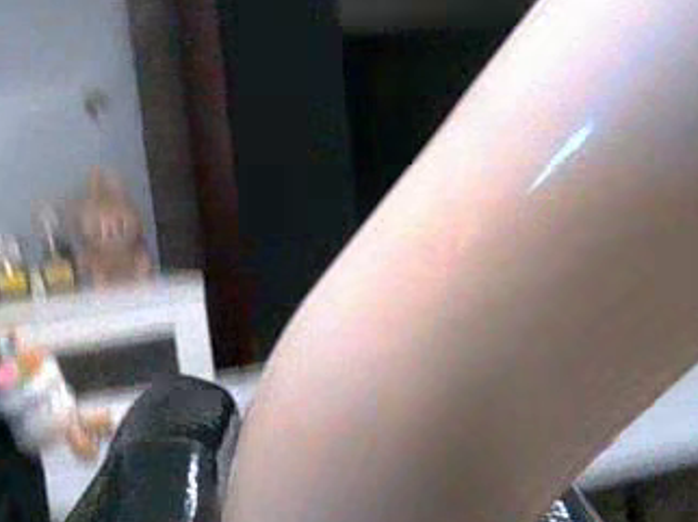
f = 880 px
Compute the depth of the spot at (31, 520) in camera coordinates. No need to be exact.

80 centimeters.

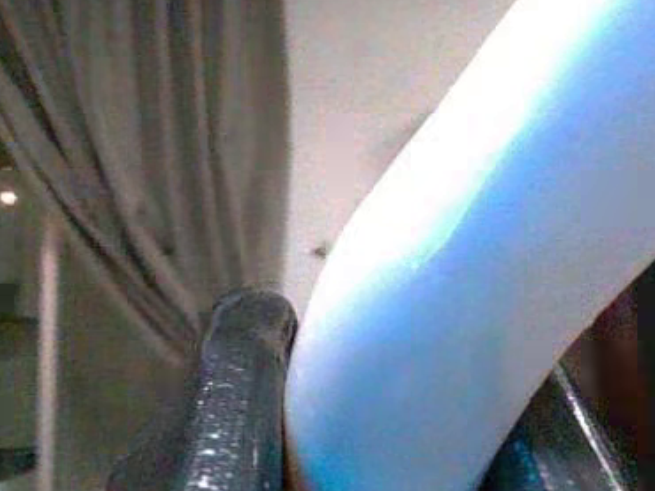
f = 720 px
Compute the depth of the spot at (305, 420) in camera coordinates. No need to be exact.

7 centimeters.

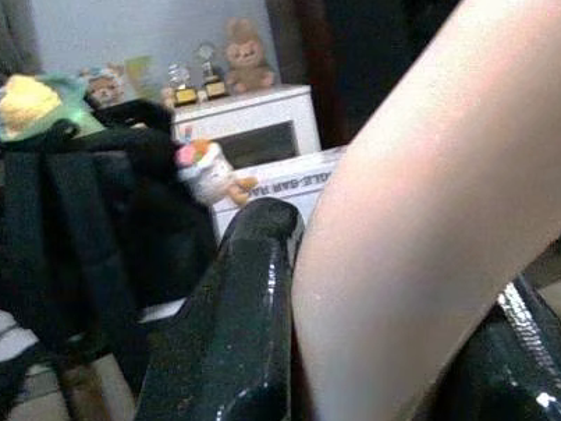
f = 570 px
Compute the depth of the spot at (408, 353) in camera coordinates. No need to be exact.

6 centimeters.

